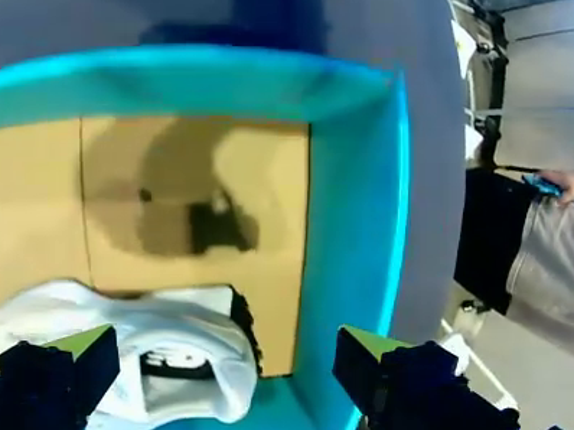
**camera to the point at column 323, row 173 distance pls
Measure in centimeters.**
26.3 cm

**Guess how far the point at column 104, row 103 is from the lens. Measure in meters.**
0.177 m

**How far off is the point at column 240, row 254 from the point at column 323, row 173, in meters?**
0.108 m

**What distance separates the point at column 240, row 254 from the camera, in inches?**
11.2 in

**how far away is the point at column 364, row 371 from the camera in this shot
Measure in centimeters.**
9.0 cm

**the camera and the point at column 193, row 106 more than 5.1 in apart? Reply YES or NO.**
YES

